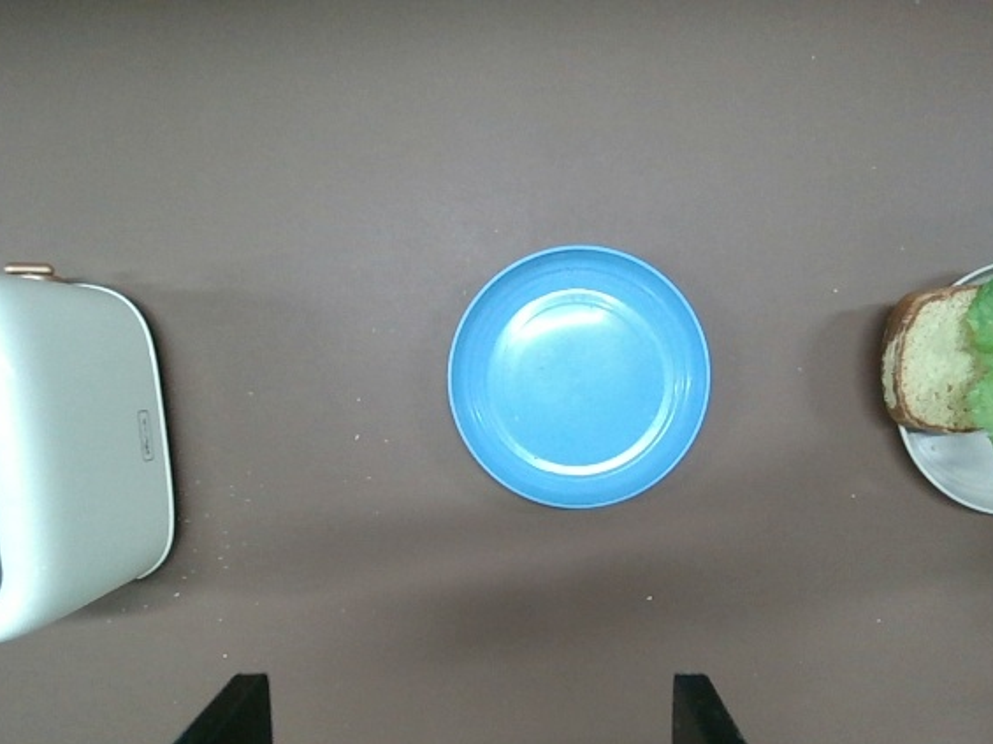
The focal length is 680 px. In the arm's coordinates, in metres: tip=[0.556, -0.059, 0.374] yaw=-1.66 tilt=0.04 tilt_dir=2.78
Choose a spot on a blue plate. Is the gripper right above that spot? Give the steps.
Blue plate: at (579, 359)
Spot straight below the gripper: (509, 449)
Offset right in the image ≈ 0.055 m
Offset up in the image ≈ 0.068 m
Image right, in the arm's axes = (cos(yaw), sin(yaw)) = (cos(-1.66), sin(-1.66)) = (-0.089, -0.996)
Image up, in the arm's axes = (-sin(yaw), cos(yaw)) = (0.996, -0.089)
Move = offset right * image right + offset up * image up = 0.055 * (-0.089, -0.996) + 0.068 * (0.996, -0.089) = (0.063, -0.061) m
Target = tip + move = (0.556, -0.059) + (0.063, -0.061) = (0.619, -0.120) m
Length of the move = sqrt(0.063^2 + (-0.061)^2) = 0.088 m
Lined up (within 0.02 m)? 0.088 >= 0.02, so no
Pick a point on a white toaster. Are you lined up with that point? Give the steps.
White toaster: at (60, 466)
Spot straight below the gripper: (509, 449)
Offset right in the image ≈ -0.266 m
Offset up in the image ≈ 0.013 m, after correcting for the viewing angle (in raw pixels, the point is below the landing spot)
Image right, in the arm's axes = (cos(yaw), sin(yaw)) = (cos(-1.66), sin(-1.66)) = (-0.089, -0.996)
Image up, in the arm's axes = (-sin(yaw), cos(yaw)) = (0.996, -0.089)
Move = offset right * image right + offset up * image up = -0.266 * (-0.089, -0.996) + 0.013 * (0.996, -0.089) = (0.037, 0.264) m
Target = tip + move = (0.556, -0.059) + (0.037, 0.264) = (0.593, 0.205) m
Length of the move = sqrt(0.037^2 + 0.264^2) = 0.267 m
Lined up (within 0.02 m)? 0.267 >= 0.02, so no
